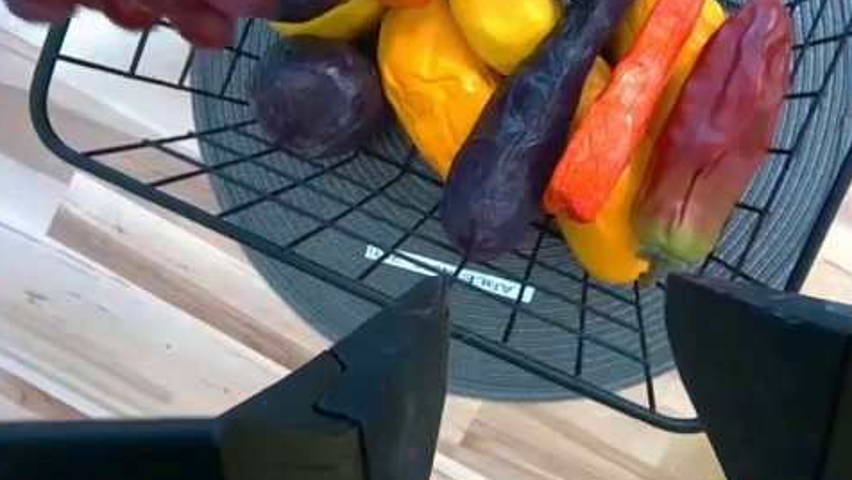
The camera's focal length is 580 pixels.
If the gripper was sweeping leftward in the camera view to line up with the carrot and stopped now, which describes its error, overshot or stopped short? overshot
From the camera's view, which way, right or left, would the carrot need to slide to meet the gripper? left
